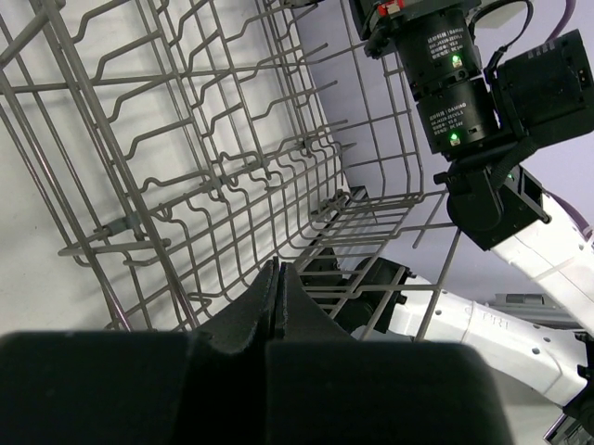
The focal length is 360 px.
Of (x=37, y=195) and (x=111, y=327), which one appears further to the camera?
(x=111, y=327)

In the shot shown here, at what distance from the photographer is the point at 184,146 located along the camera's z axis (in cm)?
39.0

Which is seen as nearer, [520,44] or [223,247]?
[223,247]

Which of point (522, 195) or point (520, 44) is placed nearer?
point (522, 195)

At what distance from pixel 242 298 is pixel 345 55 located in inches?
22.77

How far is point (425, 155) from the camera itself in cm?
61.8

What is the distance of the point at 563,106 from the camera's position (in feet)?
0.85

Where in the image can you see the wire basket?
(186, 176)

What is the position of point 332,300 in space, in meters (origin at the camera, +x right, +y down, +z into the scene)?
(0.047, 0.097, 0.463)

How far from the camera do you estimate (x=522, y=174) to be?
1.045 feet

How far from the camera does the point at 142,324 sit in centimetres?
33.6

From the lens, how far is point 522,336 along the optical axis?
1.254 feet

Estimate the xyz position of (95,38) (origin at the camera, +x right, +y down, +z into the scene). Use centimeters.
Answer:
(-17.9, -16.7, 32.1)

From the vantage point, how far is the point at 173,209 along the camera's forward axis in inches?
14.76

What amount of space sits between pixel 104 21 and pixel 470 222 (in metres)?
0.38

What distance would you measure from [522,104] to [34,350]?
0.32m

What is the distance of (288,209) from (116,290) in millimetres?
267

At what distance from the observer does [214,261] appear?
41.3cm
